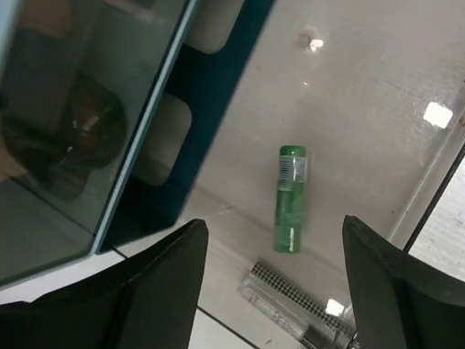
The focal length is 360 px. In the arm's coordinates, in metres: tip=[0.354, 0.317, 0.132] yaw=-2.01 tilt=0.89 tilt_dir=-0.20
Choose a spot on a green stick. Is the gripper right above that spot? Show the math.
Green stick: pixel (292, 198)
Going straight down, the gripper lands at: (323, 204)
Gap right in the picture ≈ -0.019 m
Gap up in the picture ≈ 0.005 m
Picture right, in the arm's axes = (cos(yaw), sin(yaw)) = (cos(-2.01), sin(-2.01)) = (-0.425, -0.905)
Picture up, in the arm's axes = (-sin(yaw), cos(yaw)) = (0.905, -0.425)
Move = gap right * picture right + gap up * picture up = -0.019 * (-0.425, -0.905) + 0.005 * (0.905, -0.425) = (0.013, 0.015) m
Target = tip + move = (0.354, 0.317) + (0.013, 0.015) = (0.367, 0.332) m
Distance to move = sqrt(0.013^2 + 0.015^2) = 0.01985 m
Lined up (within 0.02 m)? 0.01985 < 0.02, so yes
